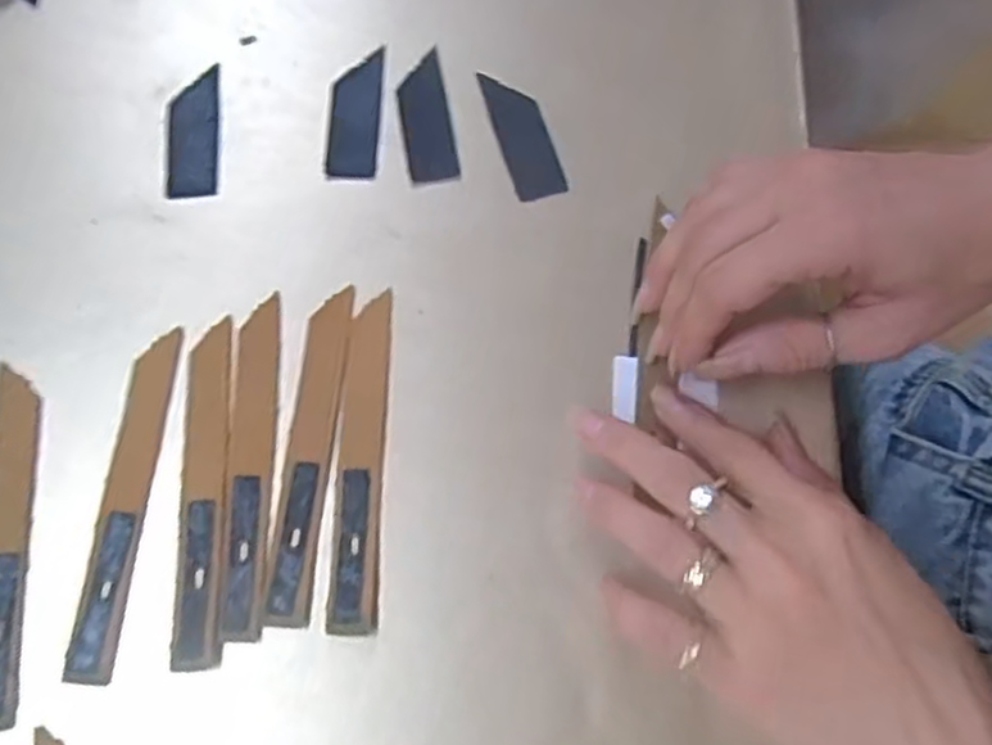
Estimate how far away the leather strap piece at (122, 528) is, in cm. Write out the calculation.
Opposite edges: (163, 336), (84, 685)
Real span: about 13.1 cm
Apparent span = sqrt((163 - 84)^2 + (685 - 336)^2) = 358 px
Focal length: about 930 px
Distance = focal length * real span / apparent span = 930 * 13.1 / 358 = 34.0 cm
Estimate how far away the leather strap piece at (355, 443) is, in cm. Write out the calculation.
Opposite edges: (372, 299), (351, 638)
Real span: about 12.6 cm
Apparent span = sqrt((372 - 351)^2 + (638 - 299)^2) = 340 px
Distance = focal length * real span / apparent span = 930 * 12.6 / 340 = 34.5 cm
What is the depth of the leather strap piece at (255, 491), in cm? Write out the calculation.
Opposite edges: (263, 303), (238, 643)
Real span: about 12.6 cm
Apparent span = sqrt((263 - 238)^2 + (643 - 303)^2) = 341 px
Distance = focal length * real span / apparent span = 930 * 12.6 / 341 = 34.4 cm
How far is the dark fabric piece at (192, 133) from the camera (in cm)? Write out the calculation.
Opposite edges: (208, 69), (207, 198)
Real span: about 5.7 cm
Apparent span = sqrt((208 - 207)^2 + (198 - 69)^2) = 129 px
Distance = focal length * real span / apparent span = 930 * 5.7 / 129 = 41.1 cm
